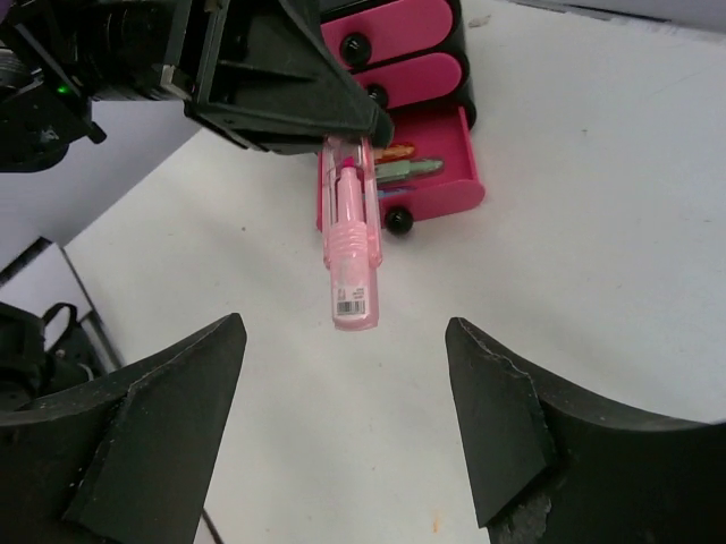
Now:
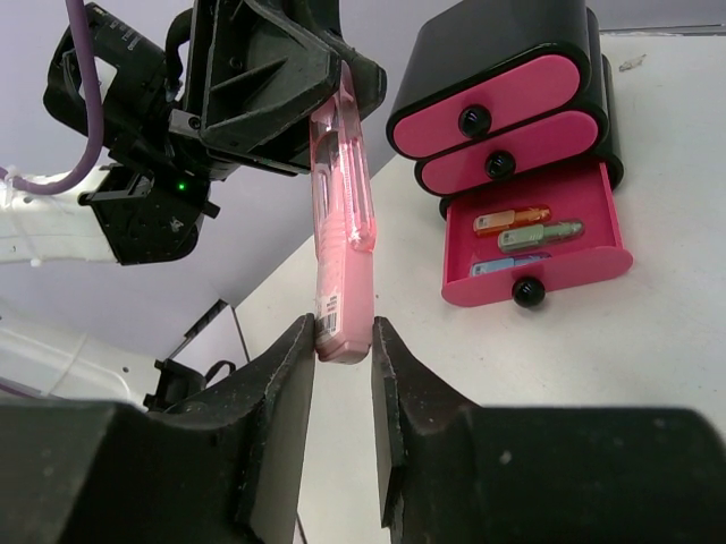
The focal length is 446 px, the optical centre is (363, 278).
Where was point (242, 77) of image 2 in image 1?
moved
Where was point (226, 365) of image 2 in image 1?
[65, 308]
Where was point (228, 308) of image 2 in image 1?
[54, 248]
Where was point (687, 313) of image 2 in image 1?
[524, 237]
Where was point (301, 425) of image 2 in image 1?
on the gripper
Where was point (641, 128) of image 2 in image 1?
[488, 81]
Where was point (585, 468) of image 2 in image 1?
on the gripper
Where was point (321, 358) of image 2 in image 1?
moved
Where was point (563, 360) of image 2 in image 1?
[429, 281]
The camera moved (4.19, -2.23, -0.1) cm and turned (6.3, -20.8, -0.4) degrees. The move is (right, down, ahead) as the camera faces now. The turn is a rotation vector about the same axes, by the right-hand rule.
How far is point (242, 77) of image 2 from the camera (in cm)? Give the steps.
Same point in image 1: it moved, so can't triangulate
Depth by eye ≈ 19.3 cm
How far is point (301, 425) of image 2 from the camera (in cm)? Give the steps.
Same point in image 1: it moves with the camera, so can't triangulate
Depth by eye ≈ 11.6 cm
